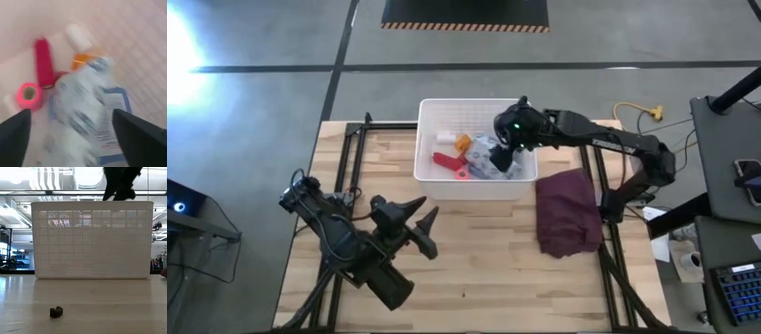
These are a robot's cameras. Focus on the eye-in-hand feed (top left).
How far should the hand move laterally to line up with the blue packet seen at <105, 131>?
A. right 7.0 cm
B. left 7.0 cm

A

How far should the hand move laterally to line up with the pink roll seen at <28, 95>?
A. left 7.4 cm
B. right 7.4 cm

A

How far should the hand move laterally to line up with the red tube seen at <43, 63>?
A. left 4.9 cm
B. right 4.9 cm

A

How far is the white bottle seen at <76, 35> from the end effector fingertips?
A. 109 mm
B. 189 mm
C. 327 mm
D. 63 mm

C

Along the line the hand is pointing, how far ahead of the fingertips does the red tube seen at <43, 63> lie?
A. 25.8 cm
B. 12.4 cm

A

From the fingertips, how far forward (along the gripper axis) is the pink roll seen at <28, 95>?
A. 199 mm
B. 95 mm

A

